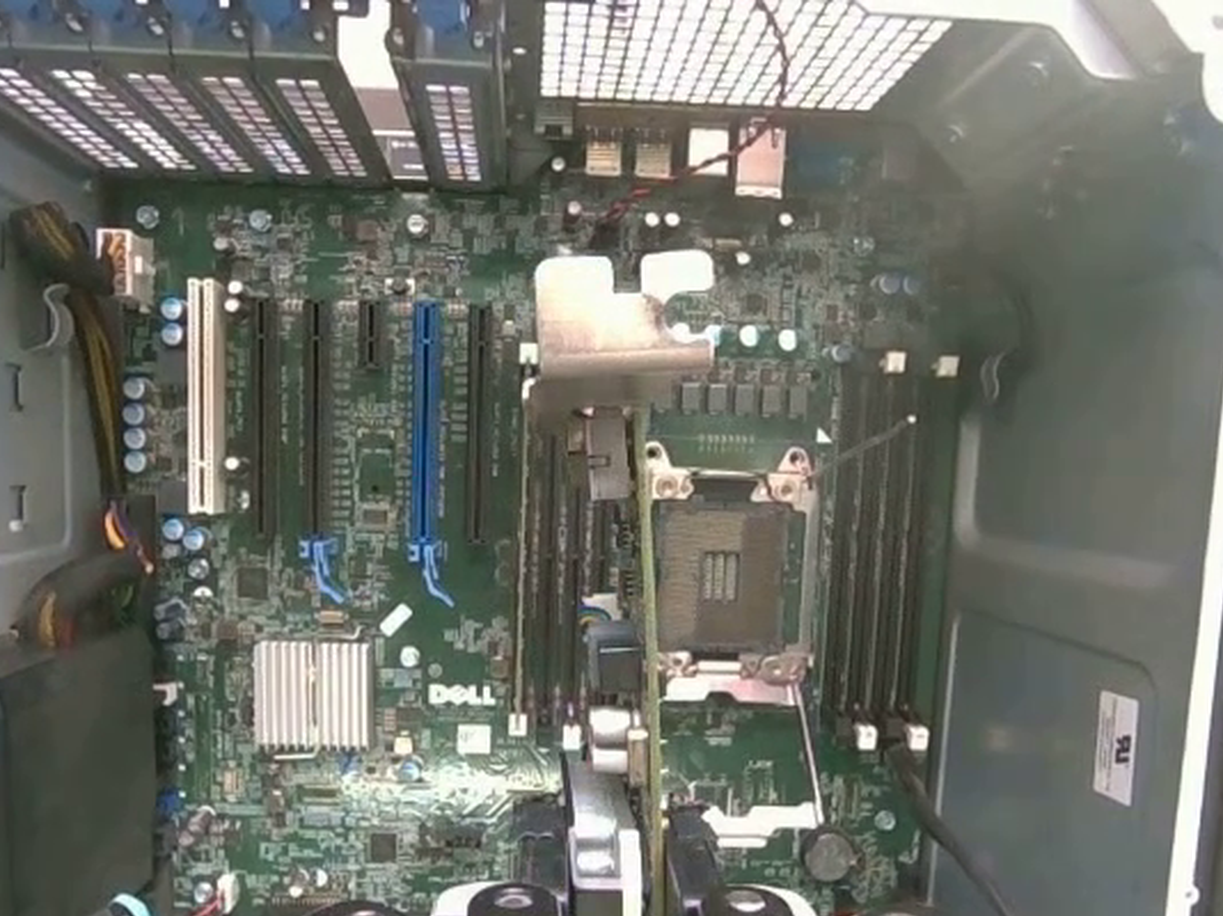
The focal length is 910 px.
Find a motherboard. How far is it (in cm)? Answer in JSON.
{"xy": [383, 543], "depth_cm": 34.8}
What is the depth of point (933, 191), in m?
0.341
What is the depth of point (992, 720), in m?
0.324
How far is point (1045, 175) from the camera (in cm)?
27.4
